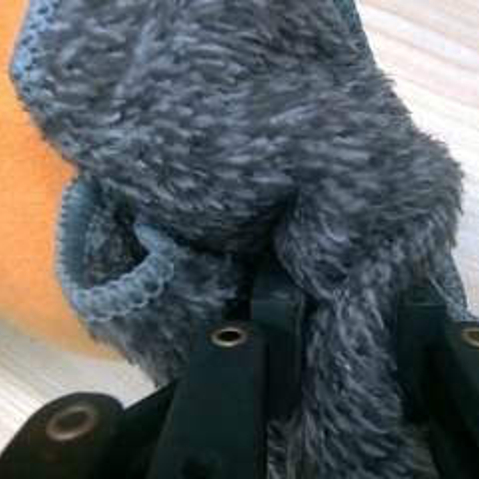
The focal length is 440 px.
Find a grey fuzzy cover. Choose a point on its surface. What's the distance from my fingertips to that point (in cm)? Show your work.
Where the fingertips would meet: pixel (327, 264), depth ≈ 11.2 cm
Grey fuzzy cover: pixel (218, 106), depth ≈ 7.2 cm
Forward = object depth − fingertip depth = 7.2 − 11.2 = -4.0 cm
Right of the fingertips ≈ -2.1 cm
Down from the fingertips ≈ -2.8 cm
Distance = √(forward² + right² + down²) = √((-4.0)² + (-2.1)² + (-2.8)²) = 5.3 cm
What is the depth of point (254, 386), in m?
0.06
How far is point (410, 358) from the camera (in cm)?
7.6
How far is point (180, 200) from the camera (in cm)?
7.3
